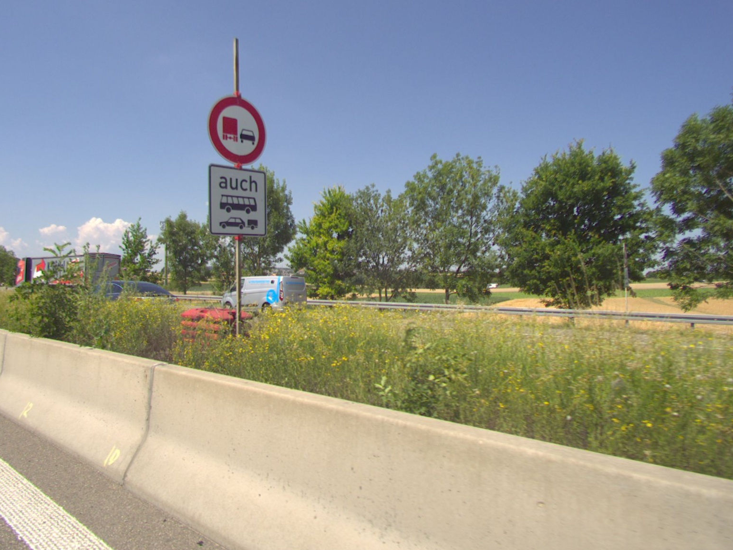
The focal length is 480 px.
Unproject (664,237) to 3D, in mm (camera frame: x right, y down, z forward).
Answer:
(11945, -1470, 20402)

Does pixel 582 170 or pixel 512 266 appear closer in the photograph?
pixel 582 170

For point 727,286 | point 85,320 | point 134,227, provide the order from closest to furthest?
point 85,320 < point 727,286 < point 134,227

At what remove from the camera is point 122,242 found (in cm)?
4808

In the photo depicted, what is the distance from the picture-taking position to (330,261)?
3098 centimetres

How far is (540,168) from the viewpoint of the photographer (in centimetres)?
2356

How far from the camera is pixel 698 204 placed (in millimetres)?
20531

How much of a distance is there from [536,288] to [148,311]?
67.5ft

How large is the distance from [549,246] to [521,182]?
12.6 ft

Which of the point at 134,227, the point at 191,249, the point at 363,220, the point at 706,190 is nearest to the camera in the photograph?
the point at 706,190

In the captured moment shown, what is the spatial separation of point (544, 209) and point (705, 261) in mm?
6567

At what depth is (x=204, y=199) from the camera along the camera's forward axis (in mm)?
4992

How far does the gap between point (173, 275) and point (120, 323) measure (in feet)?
130

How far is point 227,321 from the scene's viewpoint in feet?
25.2

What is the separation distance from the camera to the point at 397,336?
14.9 m

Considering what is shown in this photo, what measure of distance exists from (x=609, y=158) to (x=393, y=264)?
12278 mm

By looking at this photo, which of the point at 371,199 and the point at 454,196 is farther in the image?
the point at 371,199

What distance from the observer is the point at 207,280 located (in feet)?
148

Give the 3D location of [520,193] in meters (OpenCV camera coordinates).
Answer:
(7.50, -3.88, 24.15)

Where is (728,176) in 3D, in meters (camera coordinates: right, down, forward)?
(14.85, -3.96, 21.03)

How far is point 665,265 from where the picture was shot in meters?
22.1

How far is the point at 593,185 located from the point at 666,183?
2670 millimetres

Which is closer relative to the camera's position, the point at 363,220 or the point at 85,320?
the point at 85,320
